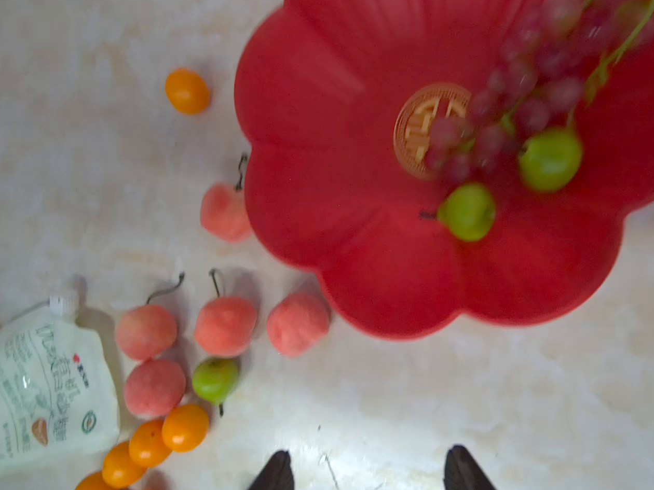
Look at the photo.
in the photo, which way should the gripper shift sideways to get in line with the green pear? left
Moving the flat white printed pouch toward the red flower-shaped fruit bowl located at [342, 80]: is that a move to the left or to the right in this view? right
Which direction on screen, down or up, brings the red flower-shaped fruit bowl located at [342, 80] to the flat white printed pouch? down
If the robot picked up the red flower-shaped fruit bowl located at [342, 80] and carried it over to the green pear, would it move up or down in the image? down
